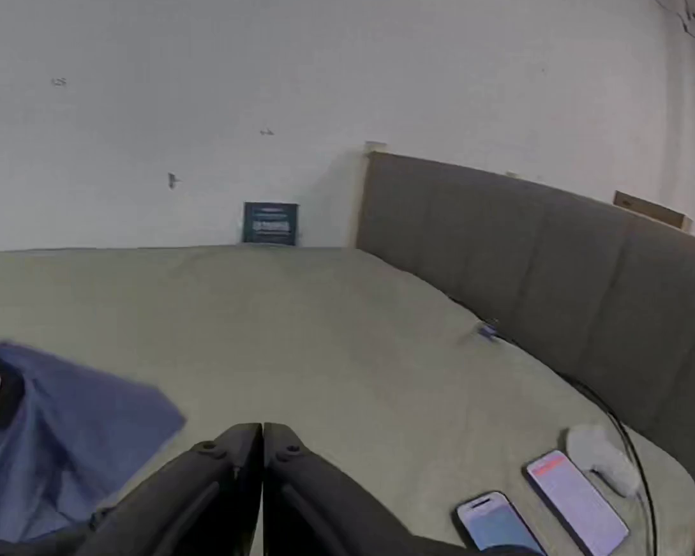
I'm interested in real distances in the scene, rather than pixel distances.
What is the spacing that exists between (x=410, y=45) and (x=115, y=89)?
38.62 inches

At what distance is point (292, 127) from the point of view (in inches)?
40.34

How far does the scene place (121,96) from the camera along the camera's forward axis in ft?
2.45

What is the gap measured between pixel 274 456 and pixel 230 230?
103.3cm

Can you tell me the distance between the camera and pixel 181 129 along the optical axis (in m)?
0.86

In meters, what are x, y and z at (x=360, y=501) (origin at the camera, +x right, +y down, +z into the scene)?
(0.005, 0.047, 0.069)

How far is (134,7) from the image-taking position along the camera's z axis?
0.67 m

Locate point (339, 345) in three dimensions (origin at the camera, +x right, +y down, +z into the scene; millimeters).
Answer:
(-11, 105, 569)

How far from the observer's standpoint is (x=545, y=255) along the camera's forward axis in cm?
58.4

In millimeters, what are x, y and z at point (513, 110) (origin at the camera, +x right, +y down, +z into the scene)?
(806, -747, 1484)

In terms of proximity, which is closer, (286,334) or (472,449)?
(472,449)

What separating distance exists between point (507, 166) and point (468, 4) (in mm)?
736

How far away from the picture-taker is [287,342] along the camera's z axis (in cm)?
55.0

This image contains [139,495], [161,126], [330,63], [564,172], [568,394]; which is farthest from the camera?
[564,172]

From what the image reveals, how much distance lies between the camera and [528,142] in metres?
1.61

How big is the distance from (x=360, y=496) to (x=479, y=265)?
69.7cm

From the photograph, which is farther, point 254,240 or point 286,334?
point 254,240

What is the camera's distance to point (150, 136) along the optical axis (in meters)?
0.83

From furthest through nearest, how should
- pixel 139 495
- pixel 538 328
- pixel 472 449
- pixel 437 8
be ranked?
1. pixel 437 8
2. pixel 538 328
3. pixel 472 449
4. pixel 139 495

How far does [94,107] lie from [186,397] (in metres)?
0.82

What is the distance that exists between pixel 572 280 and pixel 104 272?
906 millimetres

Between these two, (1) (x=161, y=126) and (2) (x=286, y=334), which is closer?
(2) (x=286, y=334)

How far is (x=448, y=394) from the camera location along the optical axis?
48.6 cm
